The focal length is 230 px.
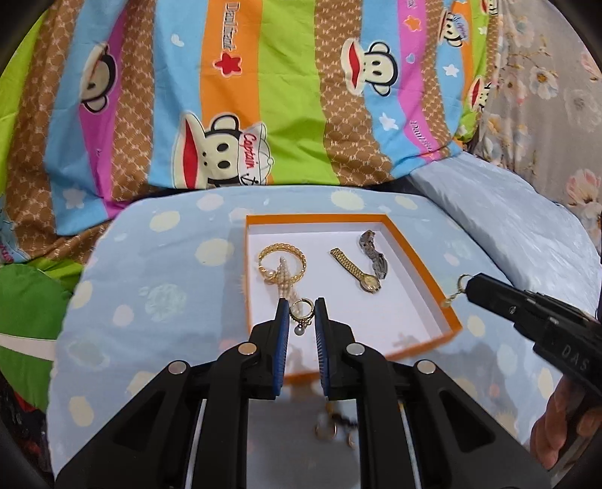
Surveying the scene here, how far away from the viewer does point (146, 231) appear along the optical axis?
0.951ft

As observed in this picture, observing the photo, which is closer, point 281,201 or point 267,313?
point 267,313

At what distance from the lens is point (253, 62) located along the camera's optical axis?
1.313 ft

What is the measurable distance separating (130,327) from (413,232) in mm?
422

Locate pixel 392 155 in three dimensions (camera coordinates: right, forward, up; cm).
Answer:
(22.5, 50.6, 21.9)

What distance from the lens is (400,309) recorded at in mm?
239

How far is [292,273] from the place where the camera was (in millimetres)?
264

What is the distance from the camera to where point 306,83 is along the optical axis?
45.1cm

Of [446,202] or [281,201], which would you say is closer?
[281,201]

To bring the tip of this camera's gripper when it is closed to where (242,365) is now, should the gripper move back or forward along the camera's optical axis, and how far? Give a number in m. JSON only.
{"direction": "back", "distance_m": 0.060}

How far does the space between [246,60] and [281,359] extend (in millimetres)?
567

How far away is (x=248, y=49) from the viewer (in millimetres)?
382

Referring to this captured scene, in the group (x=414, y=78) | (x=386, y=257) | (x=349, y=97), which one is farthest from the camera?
(x=414, y=78)

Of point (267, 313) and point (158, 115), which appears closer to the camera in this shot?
point (267, 313)

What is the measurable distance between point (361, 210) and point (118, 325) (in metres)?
0.40

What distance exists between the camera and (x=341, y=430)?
0.460 feet

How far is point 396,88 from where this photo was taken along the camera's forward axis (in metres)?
0.54

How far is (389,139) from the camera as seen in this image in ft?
1.76

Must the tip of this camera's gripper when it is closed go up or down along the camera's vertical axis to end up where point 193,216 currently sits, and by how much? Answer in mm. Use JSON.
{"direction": "up", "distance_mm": 78}

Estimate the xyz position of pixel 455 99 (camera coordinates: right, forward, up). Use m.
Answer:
(0.586, 0.603, 0.553)

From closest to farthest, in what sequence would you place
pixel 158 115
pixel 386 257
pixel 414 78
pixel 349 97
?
pixel 386 257, pixel 158 115, pixel 349 97, pixel 414 78

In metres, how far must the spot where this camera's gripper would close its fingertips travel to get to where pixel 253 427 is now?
0.12

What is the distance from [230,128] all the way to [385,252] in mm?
383

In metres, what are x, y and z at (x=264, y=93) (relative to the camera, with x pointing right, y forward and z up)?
(-0.080, 0.429, 0.335)

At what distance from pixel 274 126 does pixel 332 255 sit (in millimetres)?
326

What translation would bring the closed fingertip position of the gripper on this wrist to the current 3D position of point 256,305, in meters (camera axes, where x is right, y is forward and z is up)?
(-0.045, 0.097, -0.027)

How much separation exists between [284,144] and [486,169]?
82.7 centimetres
